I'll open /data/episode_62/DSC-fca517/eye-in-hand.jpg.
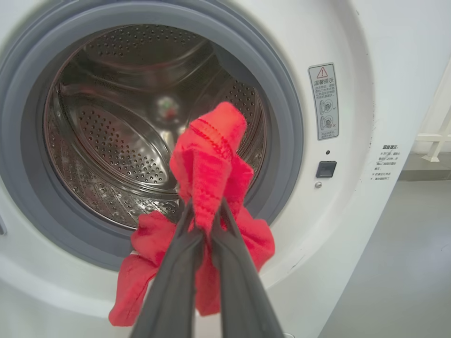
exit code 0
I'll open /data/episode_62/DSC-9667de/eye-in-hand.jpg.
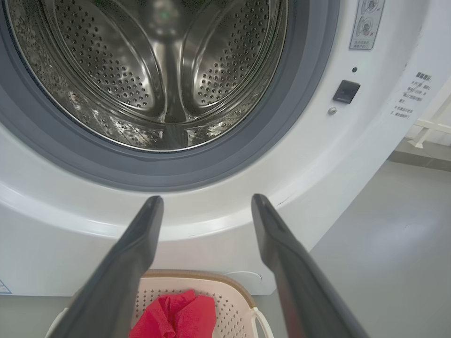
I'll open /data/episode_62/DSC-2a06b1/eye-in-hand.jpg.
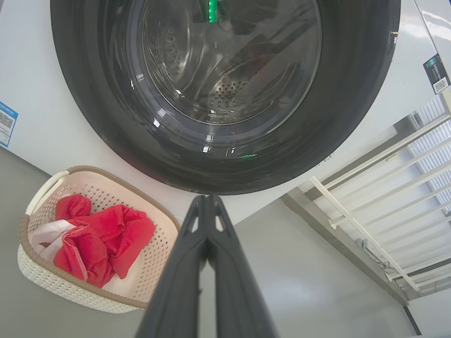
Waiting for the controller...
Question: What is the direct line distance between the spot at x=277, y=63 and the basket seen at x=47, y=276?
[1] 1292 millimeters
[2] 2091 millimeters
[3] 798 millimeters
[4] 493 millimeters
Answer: 4

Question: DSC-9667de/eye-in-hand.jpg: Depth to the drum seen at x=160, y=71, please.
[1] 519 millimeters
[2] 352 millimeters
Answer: 1

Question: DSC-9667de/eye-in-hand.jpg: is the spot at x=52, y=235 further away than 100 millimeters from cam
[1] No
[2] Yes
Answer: 2

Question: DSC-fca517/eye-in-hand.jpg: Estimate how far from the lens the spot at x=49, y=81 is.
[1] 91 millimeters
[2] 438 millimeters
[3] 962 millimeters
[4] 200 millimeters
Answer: 4

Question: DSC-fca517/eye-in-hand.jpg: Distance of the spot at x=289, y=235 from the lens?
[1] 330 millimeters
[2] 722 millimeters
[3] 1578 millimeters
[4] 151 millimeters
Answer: 1

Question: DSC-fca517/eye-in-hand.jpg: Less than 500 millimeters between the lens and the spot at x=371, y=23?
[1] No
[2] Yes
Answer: 2

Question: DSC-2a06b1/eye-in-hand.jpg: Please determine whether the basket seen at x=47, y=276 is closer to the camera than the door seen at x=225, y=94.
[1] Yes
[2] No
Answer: 1

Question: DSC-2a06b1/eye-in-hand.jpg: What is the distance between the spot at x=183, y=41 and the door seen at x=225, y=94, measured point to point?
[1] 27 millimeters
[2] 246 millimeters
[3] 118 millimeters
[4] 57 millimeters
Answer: 3

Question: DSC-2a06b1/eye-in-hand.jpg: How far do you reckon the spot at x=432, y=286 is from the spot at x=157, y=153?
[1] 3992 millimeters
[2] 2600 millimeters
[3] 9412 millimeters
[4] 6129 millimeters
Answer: 2

